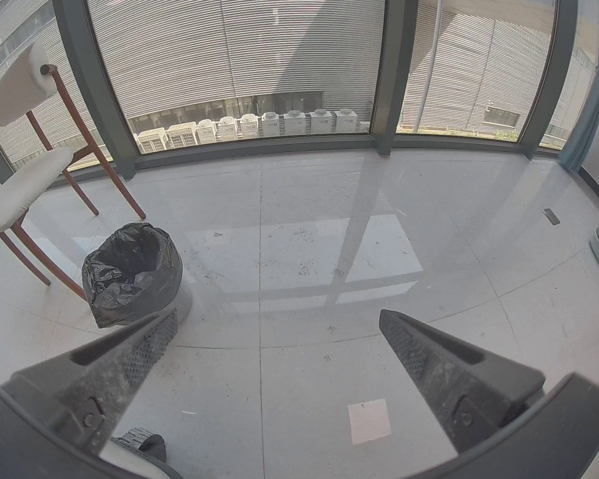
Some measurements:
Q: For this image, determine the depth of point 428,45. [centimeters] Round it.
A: approximately 73 centimeters
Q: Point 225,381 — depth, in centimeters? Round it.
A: approximately 47 centimeters
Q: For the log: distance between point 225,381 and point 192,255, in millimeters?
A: approximately 410 millimeters
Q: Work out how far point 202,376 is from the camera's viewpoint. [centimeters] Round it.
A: approximately 47 centimeters
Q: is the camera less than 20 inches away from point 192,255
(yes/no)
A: no
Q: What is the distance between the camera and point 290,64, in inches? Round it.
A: approximately 30 inches
